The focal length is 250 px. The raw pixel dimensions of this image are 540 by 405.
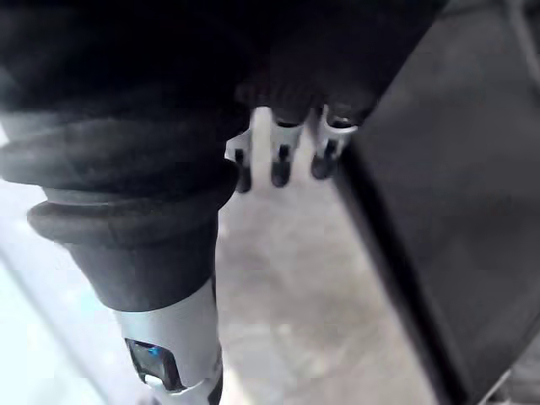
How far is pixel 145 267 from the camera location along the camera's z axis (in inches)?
2.48

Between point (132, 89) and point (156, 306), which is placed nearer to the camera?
point (132, 89)

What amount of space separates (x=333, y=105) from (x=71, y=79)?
8.1 cm

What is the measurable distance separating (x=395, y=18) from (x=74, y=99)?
2.93 inches

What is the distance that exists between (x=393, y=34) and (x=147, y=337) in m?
0.107

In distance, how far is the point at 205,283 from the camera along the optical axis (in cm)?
7.8

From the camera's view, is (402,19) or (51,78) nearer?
(51,78)

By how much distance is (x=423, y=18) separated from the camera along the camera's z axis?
0.064 m

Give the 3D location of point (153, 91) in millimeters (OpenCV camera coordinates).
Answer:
(-19, -21, 45)

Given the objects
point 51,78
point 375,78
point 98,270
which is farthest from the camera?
point 375,78

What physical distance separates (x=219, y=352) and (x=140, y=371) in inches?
1.06

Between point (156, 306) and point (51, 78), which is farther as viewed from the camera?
point (156, 306)

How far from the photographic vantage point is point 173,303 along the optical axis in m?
0.072

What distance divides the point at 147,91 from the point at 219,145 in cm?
1.9

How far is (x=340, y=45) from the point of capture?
0.228ft

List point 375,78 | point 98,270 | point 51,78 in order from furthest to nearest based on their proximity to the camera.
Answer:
1. point 375,78
2. point 98,270
3. point 51,78

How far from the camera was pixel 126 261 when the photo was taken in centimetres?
6.1

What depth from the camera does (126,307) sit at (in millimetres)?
68

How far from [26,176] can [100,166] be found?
1.6cm

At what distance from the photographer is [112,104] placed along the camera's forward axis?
4.4cm

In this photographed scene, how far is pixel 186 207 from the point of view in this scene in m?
0.060

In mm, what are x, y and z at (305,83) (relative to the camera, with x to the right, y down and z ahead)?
(14, -41, 81)

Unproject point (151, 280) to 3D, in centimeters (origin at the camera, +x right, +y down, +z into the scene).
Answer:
(-2.8, 1.7, 6.5)
